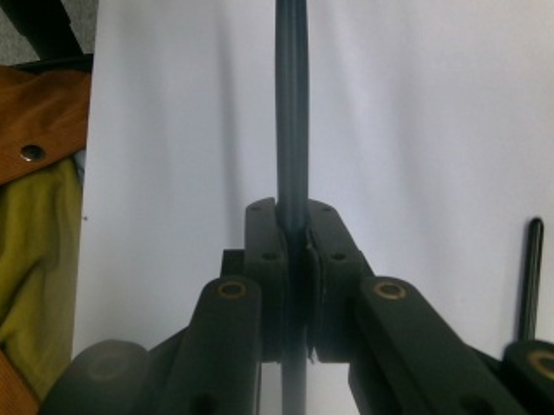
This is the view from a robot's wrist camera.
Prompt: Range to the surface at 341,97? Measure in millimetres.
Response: 198 mm

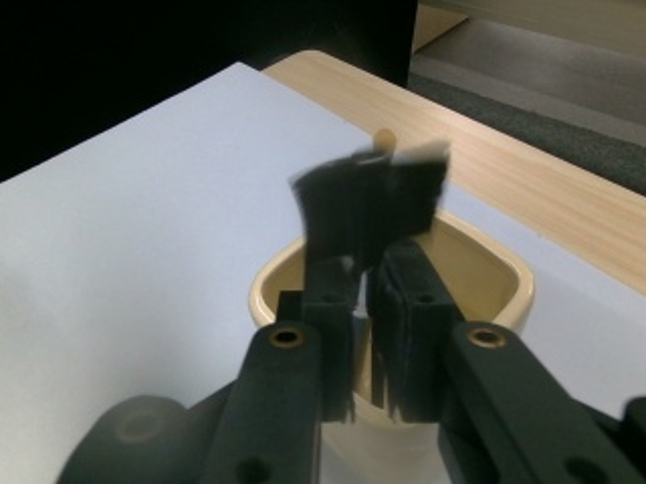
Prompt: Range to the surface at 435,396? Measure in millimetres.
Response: 78 mm

